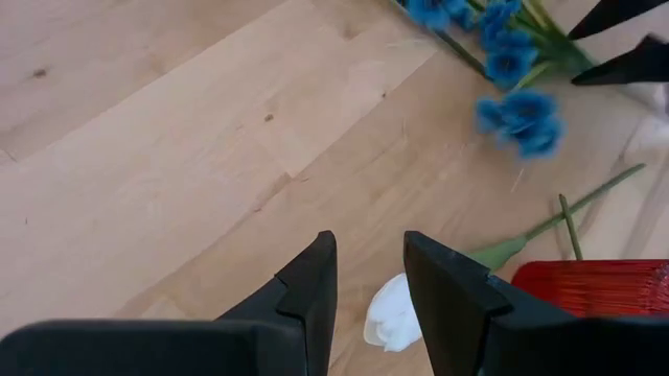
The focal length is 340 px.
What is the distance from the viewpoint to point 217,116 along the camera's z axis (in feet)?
0.680

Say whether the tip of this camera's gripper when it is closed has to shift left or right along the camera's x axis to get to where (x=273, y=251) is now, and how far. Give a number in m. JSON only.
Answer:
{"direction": "left", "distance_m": 0.048}

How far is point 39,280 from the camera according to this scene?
16.3 centimetres

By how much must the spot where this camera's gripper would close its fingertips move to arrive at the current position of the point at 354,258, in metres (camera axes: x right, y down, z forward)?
(0.001, 0.025, 0.110)

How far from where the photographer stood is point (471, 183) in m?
0.263

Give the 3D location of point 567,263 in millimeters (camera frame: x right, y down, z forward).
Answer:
(161, 51, 235)

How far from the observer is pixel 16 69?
17.7 centimetres

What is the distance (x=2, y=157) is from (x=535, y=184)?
1.168 feet

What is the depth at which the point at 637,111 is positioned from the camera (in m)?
0.354

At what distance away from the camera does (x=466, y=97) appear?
0.277 m

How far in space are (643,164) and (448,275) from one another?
392mm

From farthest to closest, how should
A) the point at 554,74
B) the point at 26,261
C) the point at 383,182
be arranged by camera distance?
the point at 554,74
the point at 383,182
the point at 26,261

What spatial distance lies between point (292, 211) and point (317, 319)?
14.0 cm

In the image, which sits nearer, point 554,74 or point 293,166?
point 293,166

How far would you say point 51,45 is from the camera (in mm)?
184

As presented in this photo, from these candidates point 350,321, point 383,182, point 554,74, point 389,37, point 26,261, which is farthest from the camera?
point 554,74

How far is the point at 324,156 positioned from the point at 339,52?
3.15 inches

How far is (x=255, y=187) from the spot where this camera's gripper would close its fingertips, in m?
0.116

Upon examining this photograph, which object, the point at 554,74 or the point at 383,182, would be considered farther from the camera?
the point at 554,74

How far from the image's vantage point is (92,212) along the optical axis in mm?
176

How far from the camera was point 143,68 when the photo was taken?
0.651 feet

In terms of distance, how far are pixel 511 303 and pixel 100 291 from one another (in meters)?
0.190

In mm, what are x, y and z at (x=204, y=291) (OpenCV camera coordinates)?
(-74, 56, 187)

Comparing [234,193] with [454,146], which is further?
[454,146]

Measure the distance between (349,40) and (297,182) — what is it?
0.383 ft

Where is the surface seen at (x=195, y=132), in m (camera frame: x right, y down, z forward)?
(-0.084, -0.035, 0.201)

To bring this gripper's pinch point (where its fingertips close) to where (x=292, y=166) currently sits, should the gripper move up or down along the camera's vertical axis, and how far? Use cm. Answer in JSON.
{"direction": "up", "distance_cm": 3.5}
